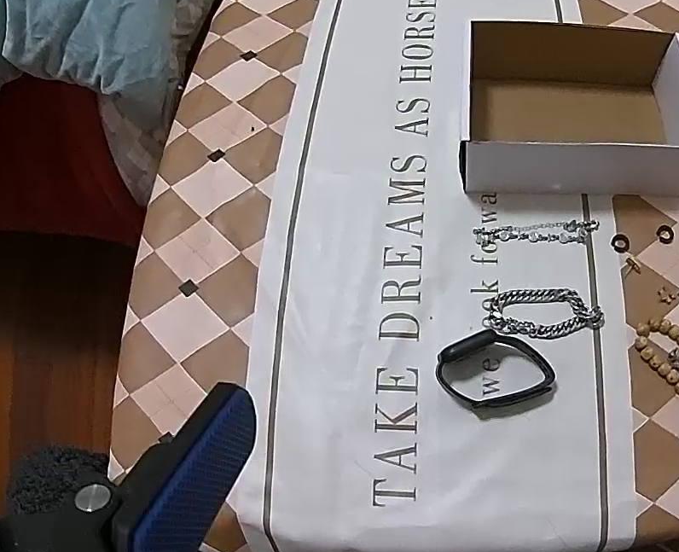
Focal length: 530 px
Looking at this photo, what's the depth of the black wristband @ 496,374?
0.337 m
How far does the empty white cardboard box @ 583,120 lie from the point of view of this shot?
0.386 m
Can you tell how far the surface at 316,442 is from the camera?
0.348 m
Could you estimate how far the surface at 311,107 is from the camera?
0.448 m
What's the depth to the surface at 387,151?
0.415 m
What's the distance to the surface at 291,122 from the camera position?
0.446 m
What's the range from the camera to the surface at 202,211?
0.433 m
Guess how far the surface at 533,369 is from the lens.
0.332 m
